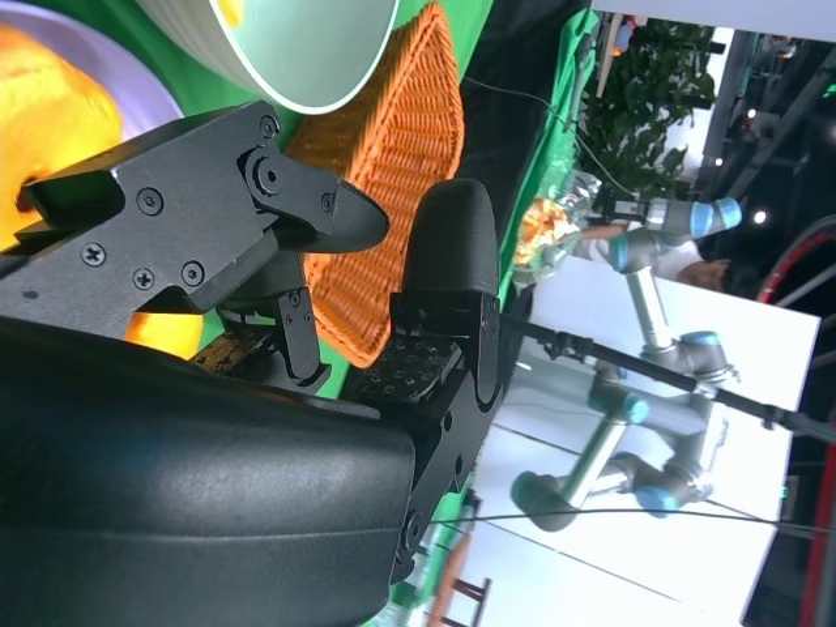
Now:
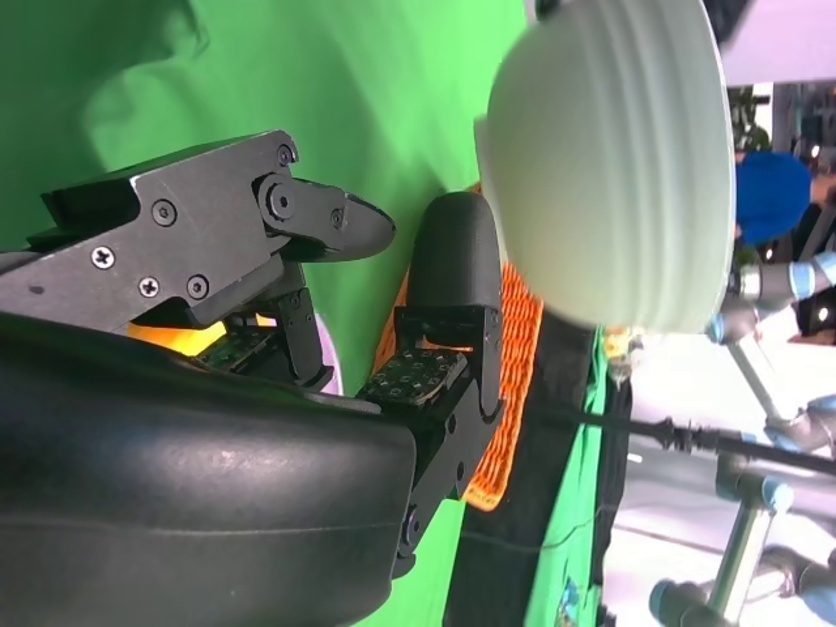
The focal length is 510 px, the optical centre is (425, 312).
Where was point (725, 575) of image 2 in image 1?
[578, 471]
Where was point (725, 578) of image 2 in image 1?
[577, 474]
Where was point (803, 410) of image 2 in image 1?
[676, 342]
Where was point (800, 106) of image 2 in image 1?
[750, 65]
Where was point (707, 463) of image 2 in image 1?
[584, 377]
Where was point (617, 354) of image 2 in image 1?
[523, 261]
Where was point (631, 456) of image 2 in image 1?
[521, 364]
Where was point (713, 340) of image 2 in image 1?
[615, 268]
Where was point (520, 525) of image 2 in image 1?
hidden
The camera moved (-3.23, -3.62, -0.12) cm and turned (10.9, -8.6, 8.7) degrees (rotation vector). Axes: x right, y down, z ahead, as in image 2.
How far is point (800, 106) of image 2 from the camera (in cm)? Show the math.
Same point in image 1: (750, 65)
Lens distortion: small
Without the rotation = (750, 65) rotated by (-10.9, 8.6, -8.7) degrees = (799, 105)
Shift in x = 799 - 800 = -1 px, too small to triangulate
Estimated depth: about 563.8 cm
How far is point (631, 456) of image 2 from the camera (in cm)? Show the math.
Same point in image 1: (521, 364)
Lens distortion: small
Without the rotation = (521, 364) rotated by (-10.9, 8.6, -8.7) degrees = (624, 447)
Shift in y = 447 - 456 = -9 px, too small to triangulate
Estimated depth: about 159.8 cm
